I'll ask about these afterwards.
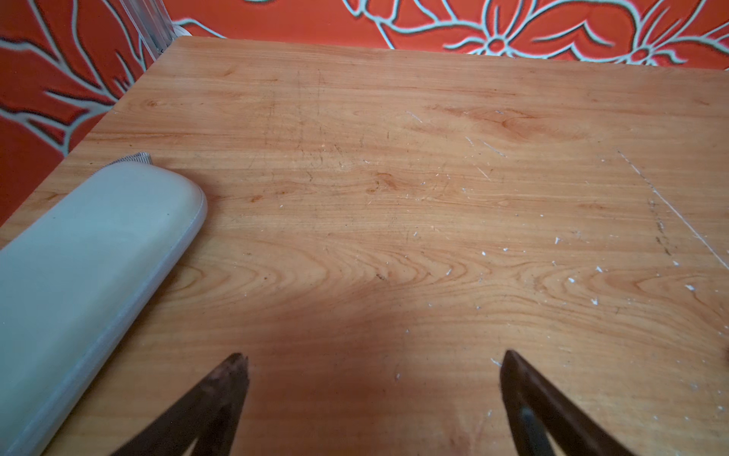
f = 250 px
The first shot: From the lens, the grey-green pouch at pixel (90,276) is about 0.13 m away.
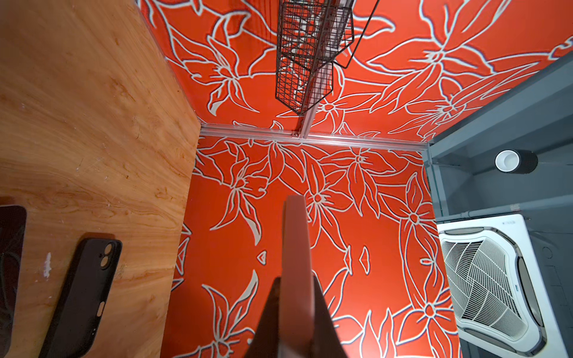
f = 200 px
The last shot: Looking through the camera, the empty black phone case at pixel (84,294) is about 0.29 m away.
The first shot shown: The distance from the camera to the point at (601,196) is 0.23 m.
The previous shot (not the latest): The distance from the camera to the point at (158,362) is 0.15 m.
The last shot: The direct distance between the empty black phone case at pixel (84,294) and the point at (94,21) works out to 0.37 m.
